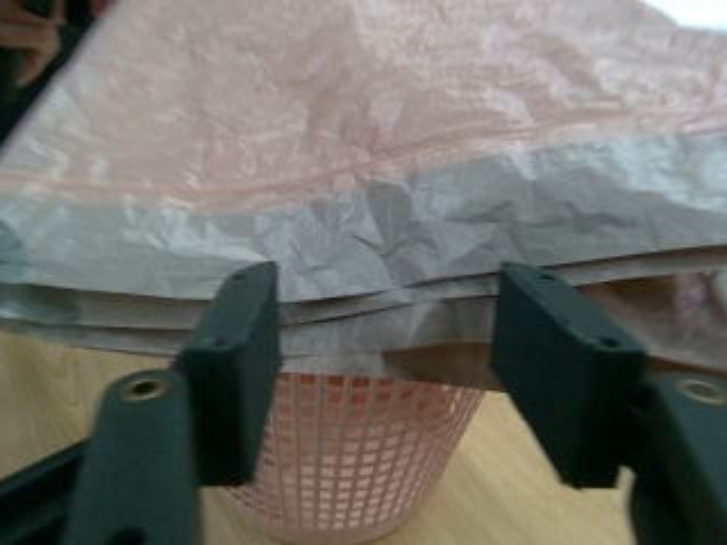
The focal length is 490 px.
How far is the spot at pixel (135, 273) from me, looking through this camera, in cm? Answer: 11.6 cm.
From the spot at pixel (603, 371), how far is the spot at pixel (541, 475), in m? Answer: 0.349 m.
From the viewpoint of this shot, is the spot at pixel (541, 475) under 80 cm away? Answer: Yes.
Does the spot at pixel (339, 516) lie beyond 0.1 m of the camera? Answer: Yes.
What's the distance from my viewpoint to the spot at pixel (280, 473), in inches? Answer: 10.4 in.
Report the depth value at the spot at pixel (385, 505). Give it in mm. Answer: 295 mm.
